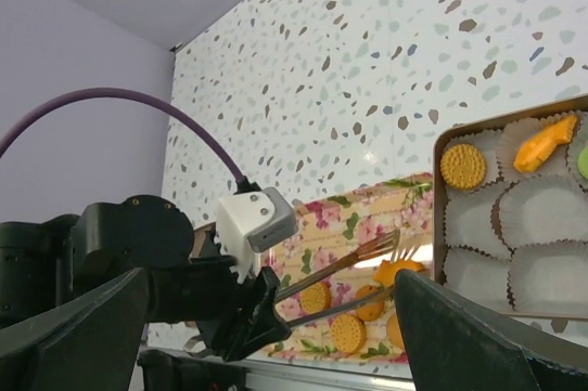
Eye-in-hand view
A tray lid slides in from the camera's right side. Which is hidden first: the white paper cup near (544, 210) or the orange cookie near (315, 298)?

The white paper cup.

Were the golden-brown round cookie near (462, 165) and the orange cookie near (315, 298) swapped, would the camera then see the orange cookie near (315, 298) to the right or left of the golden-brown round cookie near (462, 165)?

Right.

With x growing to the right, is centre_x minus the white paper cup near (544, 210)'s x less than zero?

Yes.

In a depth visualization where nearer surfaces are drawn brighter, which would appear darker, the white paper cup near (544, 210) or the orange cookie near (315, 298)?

The orange cookie.

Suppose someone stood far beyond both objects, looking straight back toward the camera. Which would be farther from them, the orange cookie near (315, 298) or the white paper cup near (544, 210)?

The white paper cup.

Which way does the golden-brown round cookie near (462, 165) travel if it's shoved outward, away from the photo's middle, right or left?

Right.

